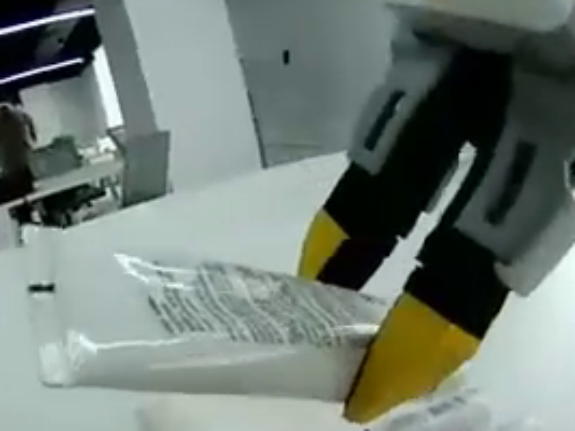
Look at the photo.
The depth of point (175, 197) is 111.0 centimeters.
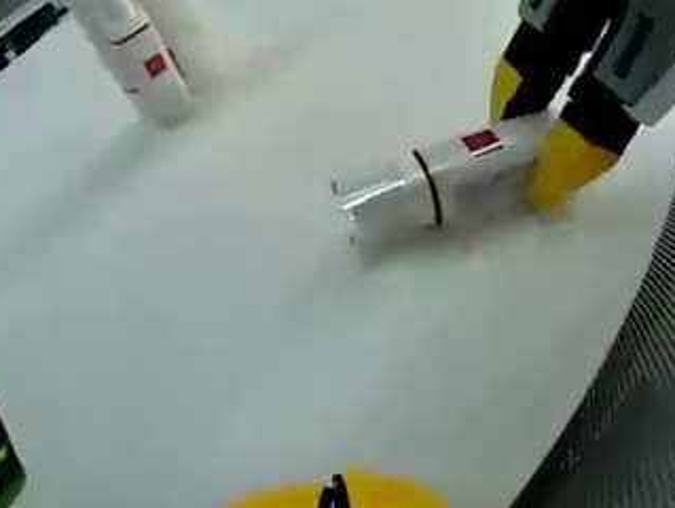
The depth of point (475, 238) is 19.4 centimeters.
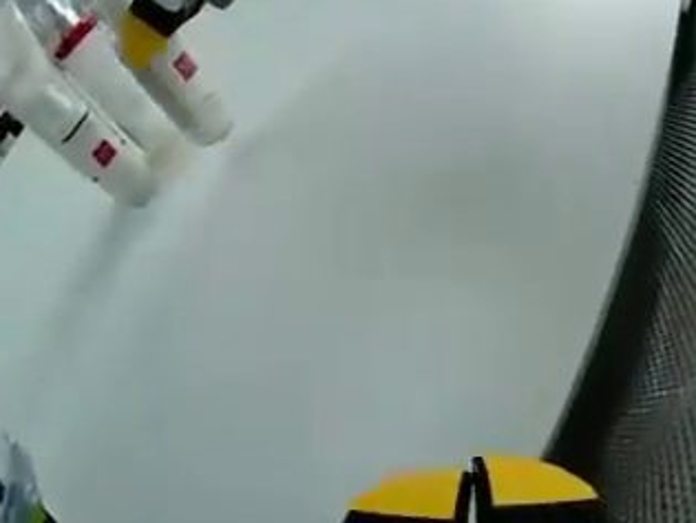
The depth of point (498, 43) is 24.1 centimeters.
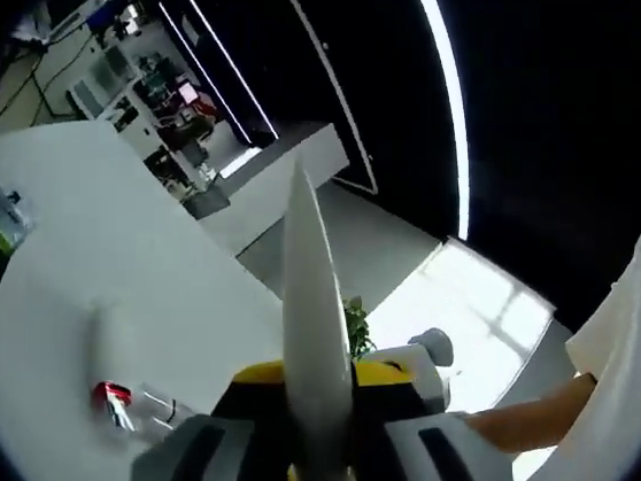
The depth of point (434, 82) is 161.7 centimeters.
